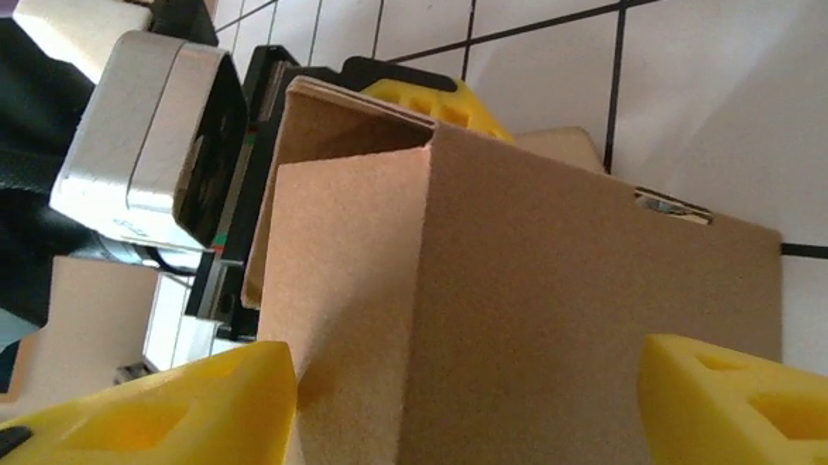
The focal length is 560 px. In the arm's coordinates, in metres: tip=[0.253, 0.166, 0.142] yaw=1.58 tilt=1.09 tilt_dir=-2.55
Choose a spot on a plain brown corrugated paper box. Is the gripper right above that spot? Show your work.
Plain brown corrugated paper box: at (469, 286)
Spot straight below the gripper: (463, 367)
Offset right in the picture ≈ 0.006 m
Offset up in the picture ≈ 0.013 m
Picture right, in the arm's axes = (cos(yaw), sin(yaw)) = (cos(1.58), sin(1.58)) = (-0.009, 1.000)
Picture up, in the arm's axes = (-sin(yaw), cos(yaw)) = (-1.000, -0.009)
Move = offset right × picture right + offset up × picture up = 0.006 × (-0.009, 1.000) + 0.013 × (-1.000, -0.009) = (-0.013, 0.006) m
Target = tip + move = (0.253, 0.166) + (-0.013, 0.006) = (0.240, 0.172) m
Length of the move = √((-0.013)² + 0.006²) = 0.014 m
Lined up (within 0.02 m)? 0.014 < 0.02, so yes
